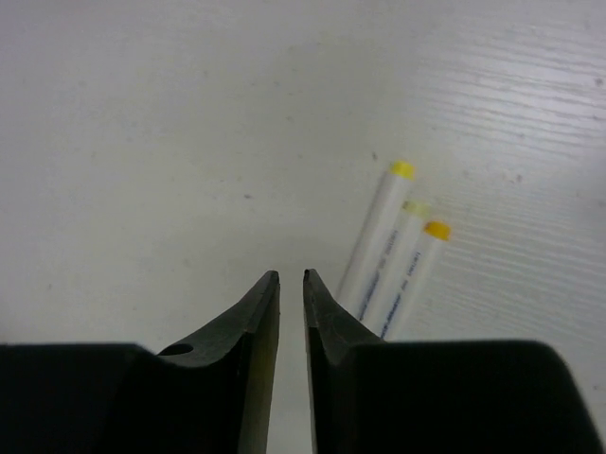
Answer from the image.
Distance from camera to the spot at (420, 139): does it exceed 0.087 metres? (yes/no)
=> yes
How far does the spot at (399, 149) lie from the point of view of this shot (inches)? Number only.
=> 7.4
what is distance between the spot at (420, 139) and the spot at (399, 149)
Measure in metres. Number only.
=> 0.011
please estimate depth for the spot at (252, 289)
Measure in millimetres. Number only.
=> 122
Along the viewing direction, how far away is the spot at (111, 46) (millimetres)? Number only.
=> 230
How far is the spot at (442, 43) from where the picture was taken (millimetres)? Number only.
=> 178
